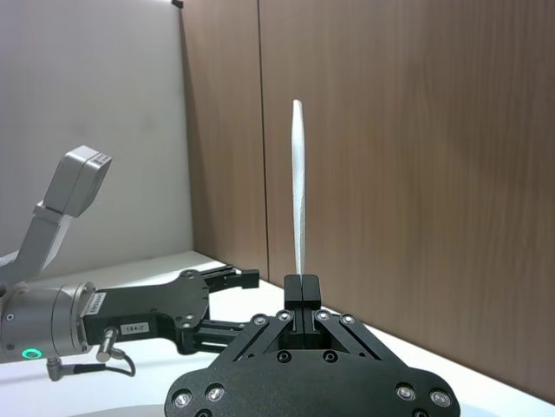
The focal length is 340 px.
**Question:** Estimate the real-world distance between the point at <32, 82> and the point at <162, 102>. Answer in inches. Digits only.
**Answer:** 10.7

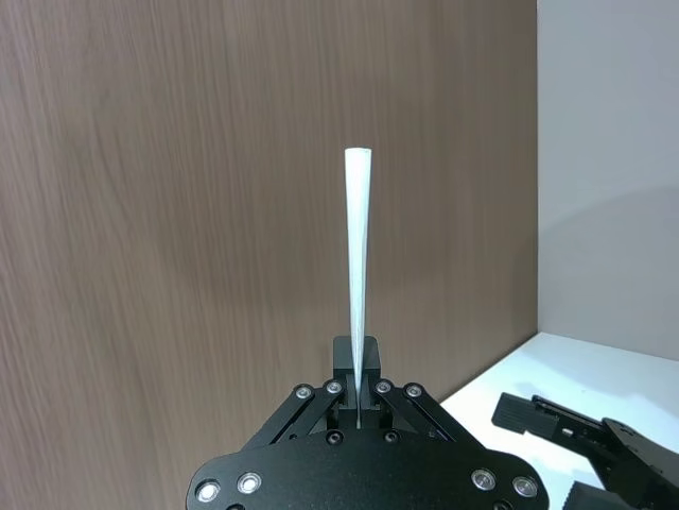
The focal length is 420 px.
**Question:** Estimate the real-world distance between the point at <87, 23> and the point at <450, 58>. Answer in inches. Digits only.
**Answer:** 15.4

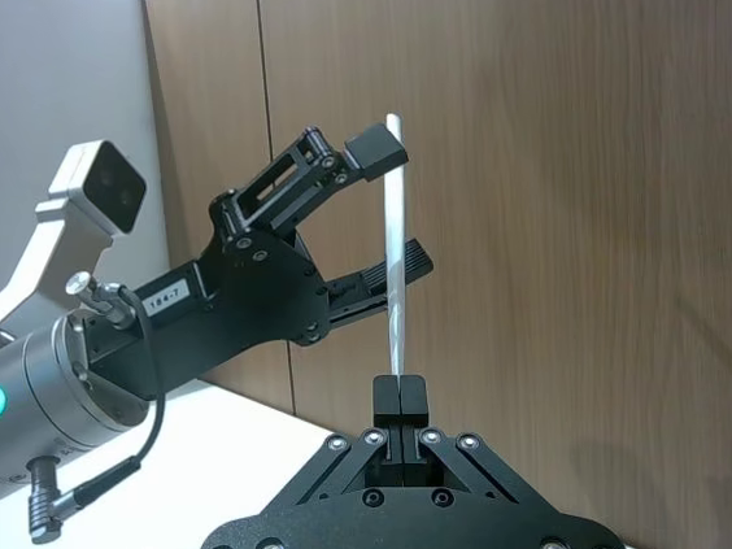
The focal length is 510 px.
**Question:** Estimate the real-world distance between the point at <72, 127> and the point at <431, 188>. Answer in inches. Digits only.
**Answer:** 24.0

